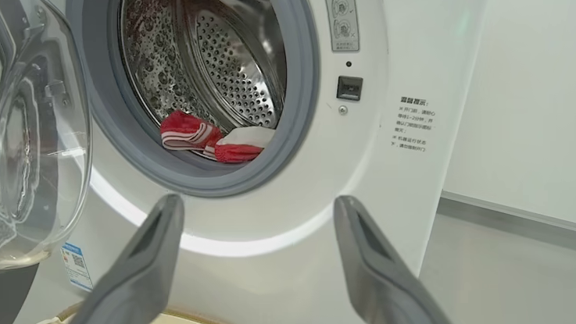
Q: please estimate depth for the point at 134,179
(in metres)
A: 0.489 m
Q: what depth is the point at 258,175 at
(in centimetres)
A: 40.7 cm
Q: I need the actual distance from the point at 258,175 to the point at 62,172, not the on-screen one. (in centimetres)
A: 18.9 cm
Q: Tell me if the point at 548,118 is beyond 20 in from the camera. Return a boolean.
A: true
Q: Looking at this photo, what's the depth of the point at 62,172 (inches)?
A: 11.5 in
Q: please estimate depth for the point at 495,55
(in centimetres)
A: 75.9 cm
